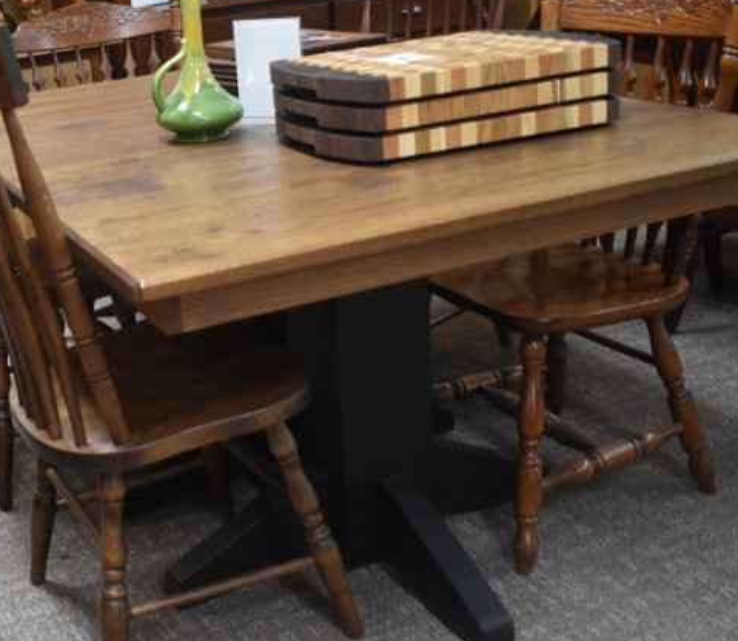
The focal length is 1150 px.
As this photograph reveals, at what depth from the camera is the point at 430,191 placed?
141 cm

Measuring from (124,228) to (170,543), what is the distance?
842 mm

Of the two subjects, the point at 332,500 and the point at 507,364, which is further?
the point at 507,364

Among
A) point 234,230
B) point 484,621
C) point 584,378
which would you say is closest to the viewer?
point 234,230

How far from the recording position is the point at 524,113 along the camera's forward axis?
1.60 metres

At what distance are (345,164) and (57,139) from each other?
0.62 meters

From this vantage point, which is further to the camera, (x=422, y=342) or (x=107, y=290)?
(x=107, y=290)

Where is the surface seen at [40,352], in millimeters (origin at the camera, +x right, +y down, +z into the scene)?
(-418, 40, 1452)

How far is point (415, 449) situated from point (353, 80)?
2.16 feet

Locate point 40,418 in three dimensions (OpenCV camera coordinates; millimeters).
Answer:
(-442, 132, 1536)

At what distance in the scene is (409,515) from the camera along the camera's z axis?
70.7 inches

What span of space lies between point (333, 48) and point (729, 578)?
3.73 feet

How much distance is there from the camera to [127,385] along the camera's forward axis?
165 centimetres

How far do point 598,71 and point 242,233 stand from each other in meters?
0.63

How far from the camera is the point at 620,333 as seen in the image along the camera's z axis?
2.87 meters

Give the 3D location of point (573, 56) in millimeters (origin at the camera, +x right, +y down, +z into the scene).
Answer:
(280, -361, 1577)

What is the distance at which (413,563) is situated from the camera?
1811 mm

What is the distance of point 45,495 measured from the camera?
5.94 feet

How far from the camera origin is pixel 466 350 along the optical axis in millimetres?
2806

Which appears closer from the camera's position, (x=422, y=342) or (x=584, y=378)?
(x=422, y=342)

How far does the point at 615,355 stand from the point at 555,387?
1.31 ft

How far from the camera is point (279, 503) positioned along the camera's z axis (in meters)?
1.83

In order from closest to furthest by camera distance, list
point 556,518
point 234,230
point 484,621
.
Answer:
point 234,230 < point 484,621 < point 556,518
